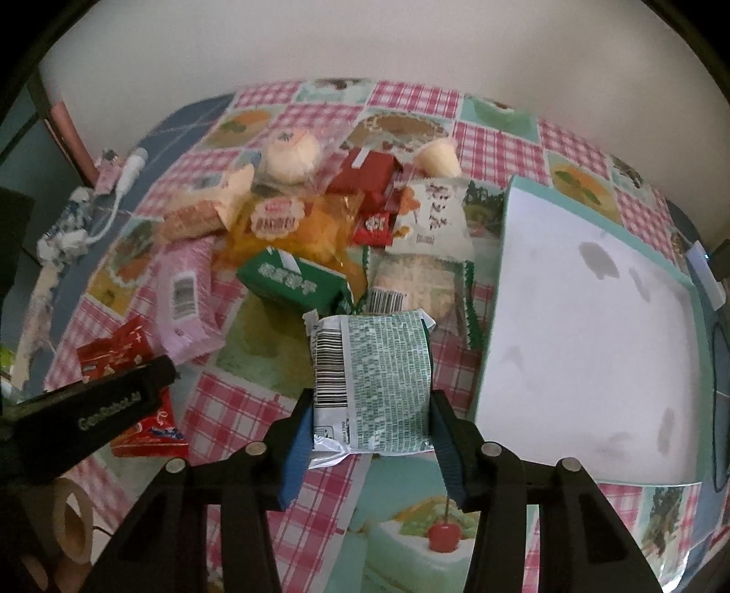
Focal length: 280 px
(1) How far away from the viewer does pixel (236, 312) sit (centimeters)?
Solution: 19.0 centimeters
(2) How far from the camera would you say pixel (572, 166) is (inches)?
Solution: 10.1 inches
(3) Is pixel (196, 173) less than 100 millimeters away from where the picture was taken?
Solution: nope
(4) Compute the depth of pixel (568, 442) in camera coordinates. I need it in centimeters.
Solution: 14.3 centimeters
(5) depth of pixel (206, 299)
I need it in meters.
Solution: 0.169 meters
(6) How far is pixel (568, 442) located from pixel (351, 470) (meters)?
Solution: 0.146 meters
